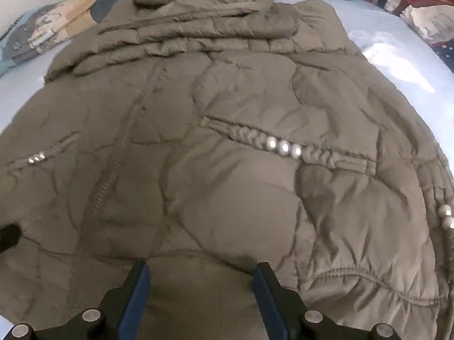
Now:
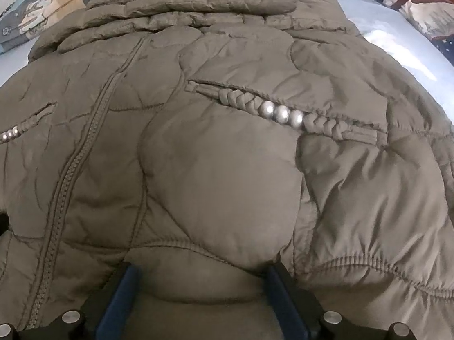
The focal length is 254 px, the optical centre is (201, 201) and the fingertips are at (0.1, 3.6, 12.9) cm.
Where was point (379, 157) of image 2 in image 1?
[368, 183]
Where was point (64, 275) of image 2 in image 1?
[95, 285]
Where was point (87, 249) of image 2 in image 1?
[113, 262]
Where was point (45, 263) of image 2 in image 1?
[79, 277]
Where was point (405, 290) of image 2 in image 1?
[390, 298]
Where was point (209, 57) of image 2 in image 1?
[219, 91]
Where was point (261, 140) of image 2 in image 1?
[265, 170]
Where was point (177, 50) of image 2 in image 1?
[189, 82]
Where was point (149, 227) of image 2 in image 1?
[168, 241]
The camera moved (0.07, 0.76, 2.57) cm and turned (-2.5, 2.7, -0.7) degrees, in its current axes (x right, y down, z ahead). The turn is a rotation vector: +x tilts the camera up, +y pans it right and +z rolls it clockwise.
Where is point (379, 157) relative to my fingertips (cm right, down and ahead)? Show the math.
Same point in image 1: (368, 183)
Lens distortion: too large to triangulate
Estimated depth: about 11.2 cm
Right of the camera: about 9.7 cm
Down from the camera: about -2.4 cm
Offset = (right, down, depth) - fingertips = (9.7, -2.4, 11.2) - (0.1, 3.6, 12.9) = (9.6, -6.0, -1.7) cm
Is that point where the fingertips would close? no
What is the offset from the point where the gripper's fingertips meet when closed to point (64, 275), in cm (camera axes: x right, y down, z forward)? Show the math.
Same point in image 1: (95, 285)
Lens distortion: too large to triangulate
Estimated depth: about 12.0 cm
Right of the camera: about -7.5 cm
Down from the camera: about 4.0 cm
Offset = (right, down, depth) - fingertips = (-7.5, 4.0, 12.0) - (0.1, 3.6, 12.9) = (-7.6, 0.4, -0.9) cm
Is that point where the fingertips would close? no
